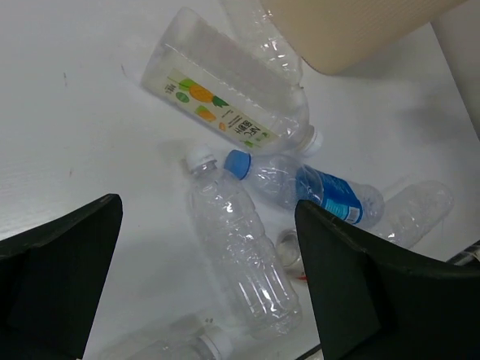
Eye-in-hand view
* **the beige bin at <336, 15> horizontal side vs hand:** right
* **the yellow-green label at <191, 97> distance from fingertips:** 22.4 cm
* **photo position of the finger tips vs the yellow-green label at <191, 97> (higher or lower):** lower
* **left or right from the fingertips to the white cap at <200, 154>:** left
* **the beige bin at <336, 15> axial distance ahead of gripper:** 34.2 cm
